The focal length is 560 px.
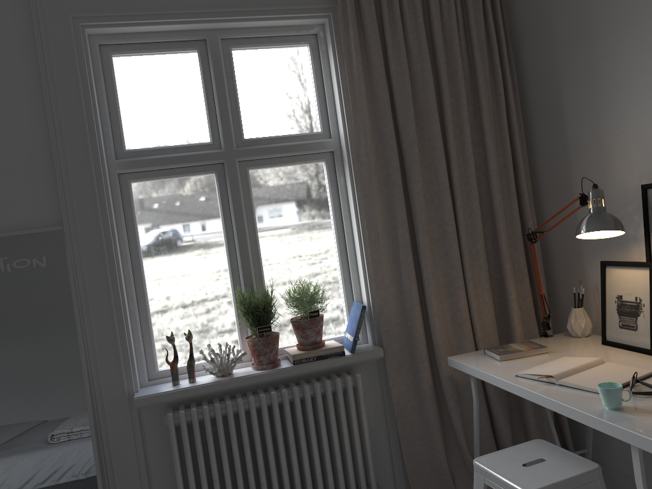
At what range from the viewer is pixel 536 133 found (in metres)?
2.69

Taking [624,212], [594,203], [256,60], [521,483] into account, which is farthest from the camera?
[256,60]

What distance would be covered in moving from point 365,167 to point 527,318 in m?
1.05

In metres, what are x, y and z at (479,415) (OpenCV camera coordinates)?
(0.70, 0.79, 2.58)

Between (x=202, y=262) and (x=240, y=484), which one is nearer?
(x=240, y=484)

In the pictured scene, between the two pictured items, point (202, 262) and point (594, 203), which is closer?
point (594, 203)

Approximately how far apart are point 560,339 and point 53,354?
210cm

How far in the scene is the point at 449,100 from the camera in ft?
8.53

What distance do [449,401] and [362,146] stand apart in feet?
3.93

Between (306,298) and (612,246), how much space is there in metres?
1.31

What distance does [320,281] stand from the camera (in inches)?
106

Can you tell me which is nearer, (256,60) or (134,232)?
(134,232)

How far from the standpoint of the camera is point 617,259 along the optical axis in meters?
2.31

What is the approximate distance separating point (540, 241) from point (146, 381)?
1.96 metres

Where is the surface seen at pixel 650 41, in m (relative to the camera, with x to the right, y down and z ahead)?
(1.15, -0.72, 2.01)

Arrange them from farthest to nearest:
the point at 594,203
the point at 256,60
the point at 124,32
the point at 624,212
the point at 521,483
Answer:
the point at 256,60, the point at 124,32, the point at 624,212, the point at 594,203, the point at 521,483

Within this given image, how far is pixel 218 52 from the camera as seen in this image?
253 centimetres

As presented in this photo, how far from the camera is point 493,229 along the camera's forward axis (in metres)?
2.69

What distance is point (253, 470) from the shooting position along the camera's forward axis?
97.8 inches

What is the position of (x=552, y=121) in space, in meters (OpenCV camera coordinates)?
(1.03, -0.55, 2.57)

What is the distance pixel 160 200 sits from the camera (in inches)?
98.9

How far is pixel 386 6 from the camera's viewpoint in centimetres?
254

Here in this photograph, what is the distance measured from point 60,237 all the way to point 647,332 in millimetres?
2277
